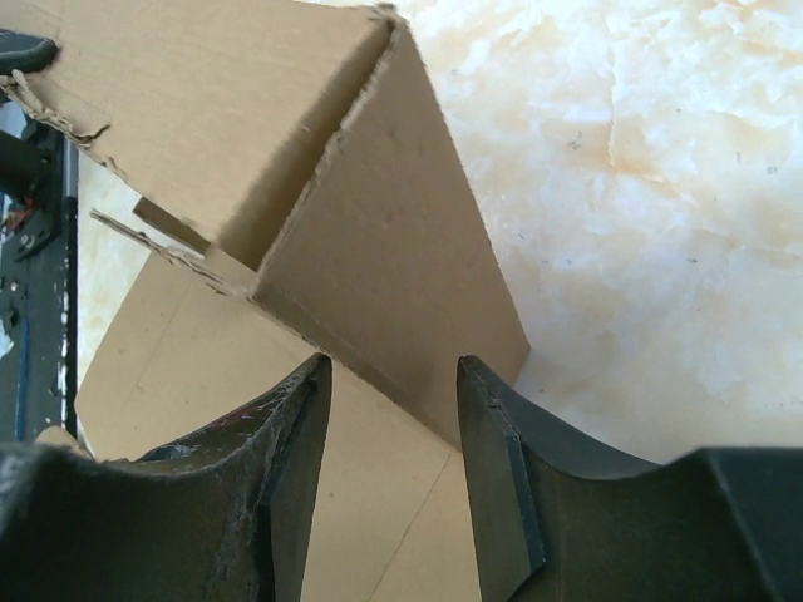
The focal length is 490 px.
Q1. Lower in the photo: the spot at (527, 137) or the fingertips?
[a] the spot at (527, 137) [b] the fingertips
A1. [b]

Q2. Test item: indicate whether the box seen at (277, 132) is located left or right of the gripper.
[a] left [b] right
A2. [a]

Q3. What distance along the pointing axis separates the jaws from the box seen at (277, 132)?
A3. 0.7 cm

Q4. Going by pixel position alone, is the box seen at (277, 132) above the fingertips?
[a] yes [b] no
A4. [a]

